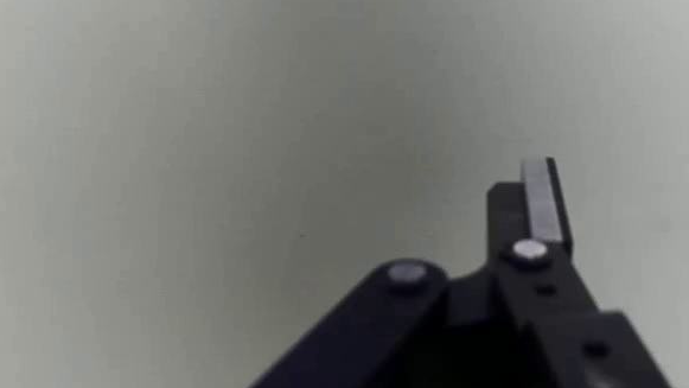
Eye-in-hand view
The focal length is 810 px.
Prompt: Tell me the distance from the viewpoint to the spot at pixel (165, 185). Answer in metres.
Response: 0.454 metres

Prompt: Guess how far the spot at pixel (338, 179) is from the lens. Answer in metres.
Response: 0.439 metres

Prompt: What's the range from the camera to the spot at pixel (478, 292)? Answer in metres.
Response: 0.124 metres

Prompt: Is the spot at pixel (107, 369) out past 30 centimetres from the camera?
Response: Yes

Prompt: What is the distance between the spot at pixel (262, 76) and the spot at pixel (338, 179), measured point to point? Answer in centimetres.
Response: 6.7 centimetres

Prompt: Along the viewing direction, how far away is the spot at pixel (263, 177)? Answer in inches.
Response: 17.5 inches

